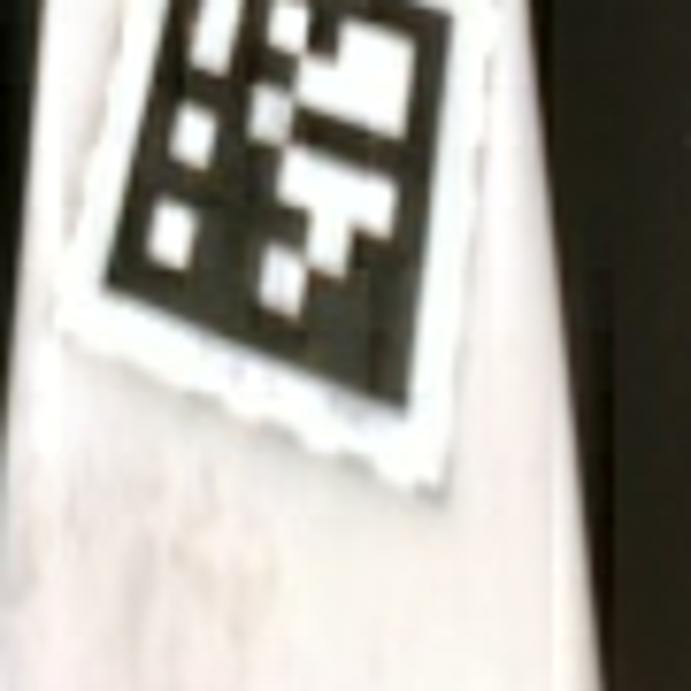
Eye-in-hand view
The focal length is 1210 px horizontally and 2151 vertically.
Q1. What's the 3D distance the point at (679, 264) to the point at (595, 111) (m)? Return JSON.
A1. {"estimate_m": 0.013}

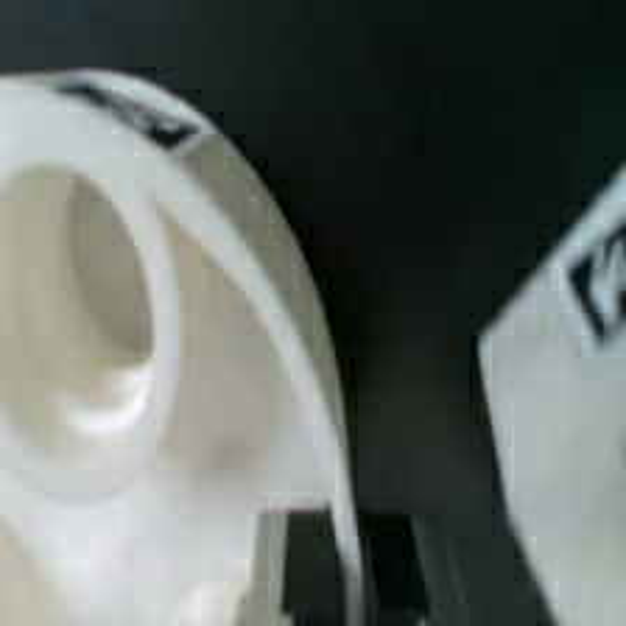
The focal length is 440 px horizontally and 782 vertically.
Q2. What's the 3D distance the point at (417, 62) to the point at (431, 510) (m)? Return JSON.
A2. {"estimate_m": 0.060}

